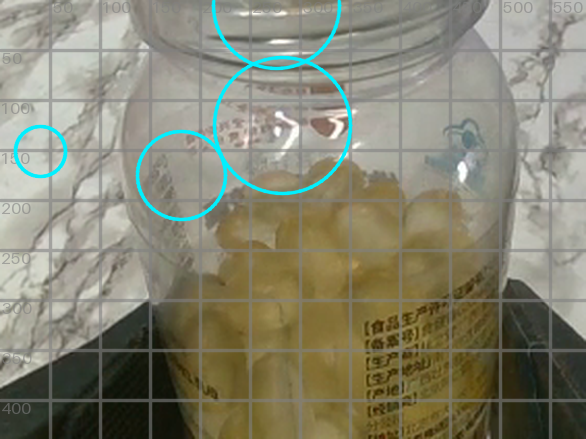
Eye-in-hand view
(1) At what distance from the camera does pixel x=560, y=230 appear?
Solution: 437 mm
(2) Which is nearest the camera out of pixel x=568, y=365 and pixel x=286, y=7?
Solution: pixel x=286, y=7
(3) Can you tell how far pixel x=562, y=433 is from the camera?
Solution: 87 mm
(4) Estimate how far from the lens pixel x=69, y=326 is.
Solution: 389 mm
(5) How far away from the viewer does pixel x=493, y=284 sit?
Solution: 104 mm
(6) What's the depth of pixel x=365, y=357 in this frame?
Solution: 91 mm
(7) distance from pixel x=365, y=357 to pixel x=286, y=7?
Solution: 40 mm
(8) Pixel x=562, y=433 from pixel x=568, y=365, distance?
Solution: 12 mm
